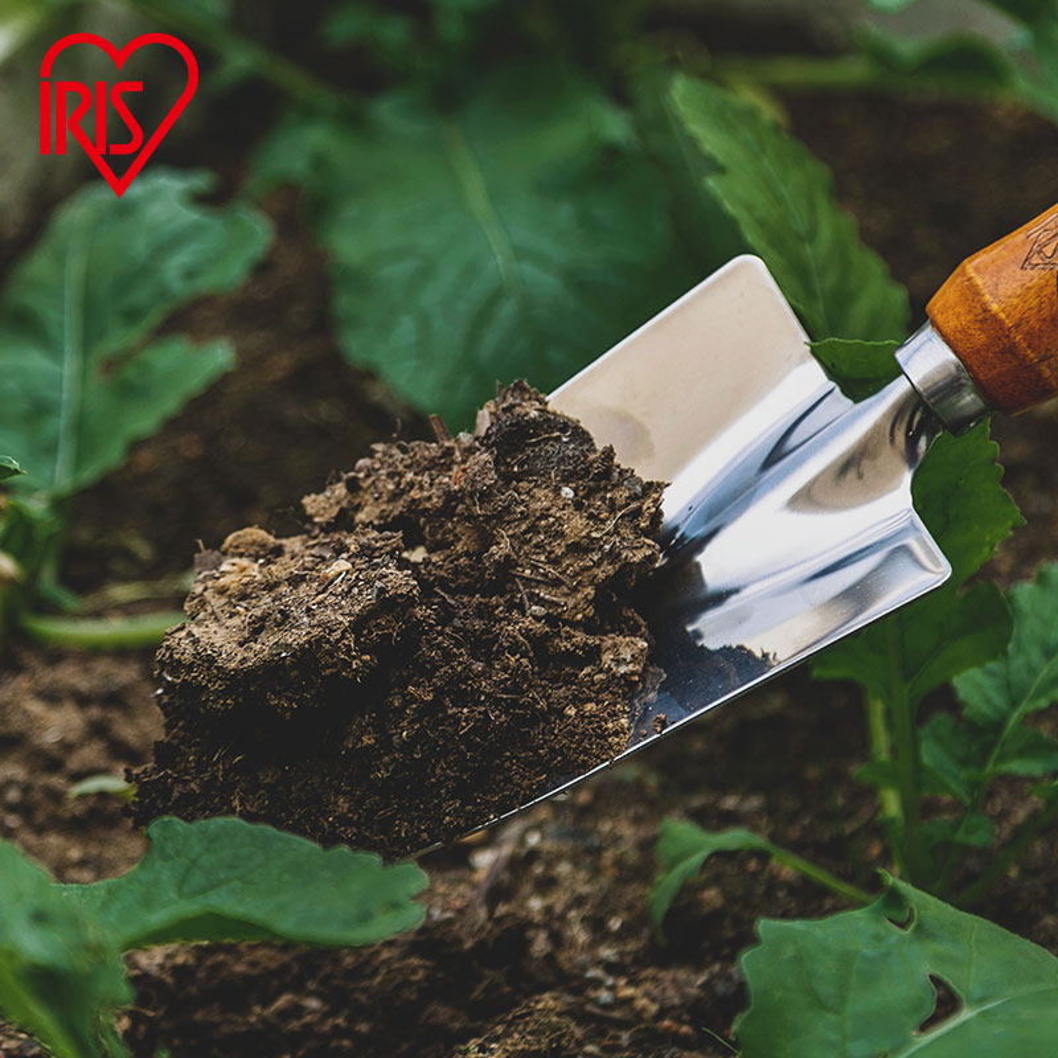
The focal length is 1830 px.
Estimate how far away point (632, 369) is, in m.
0.371
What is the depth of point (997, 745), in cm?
36.8
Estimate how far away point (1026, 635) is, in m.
0.376
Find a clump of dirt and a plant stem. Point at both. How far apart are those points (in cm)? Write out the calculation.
Clump of dirt: pixel (414, 642), depth ≈ 33.5 cm
Plant stem: pixel (905, 762), depth ≈ 37.0 cm
Difference across the image ≈ 10.1 cm
Depth difference = 37.0 − 33.5 = 3.5 cm
Distance = √(difference across the image² + depth difference²) = √(10.1² + 3.5²) = 10.7 cm
